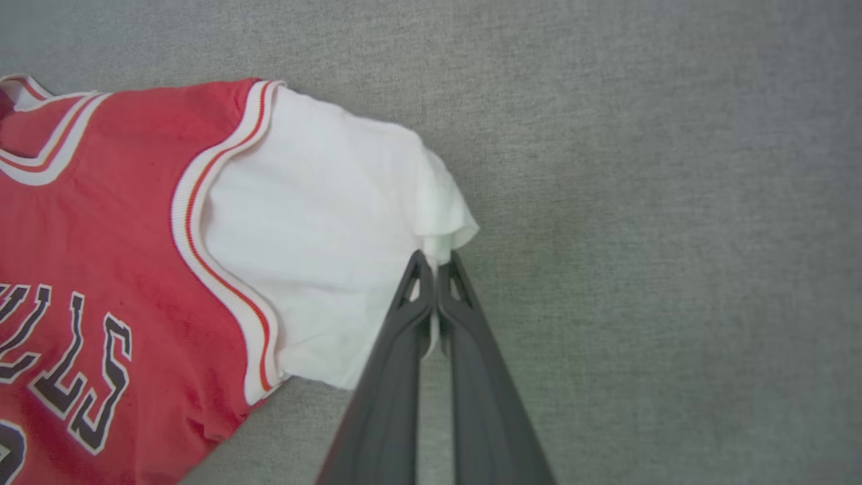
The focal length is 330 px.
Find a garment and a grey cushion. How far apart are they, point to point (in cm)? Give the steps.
Garment: pixel (153, 331), depth ≈ 15.5 cm
Grey cushion: pixel (638, 125), depth ≈ 13.3 cm
Gap across the image ≈ 23.9 cm
Depth gap = 15.5 - 13.3 = 2.2 cm
Total distance = sqrt(gap across the image^2 + depth gap^2) = sqrt(23.9^2 + 2.2^2) = 24.0 cm
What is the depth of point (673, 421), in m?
0.127
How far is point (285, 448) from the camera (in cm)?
15.8
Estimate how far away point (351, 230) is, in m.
0.135
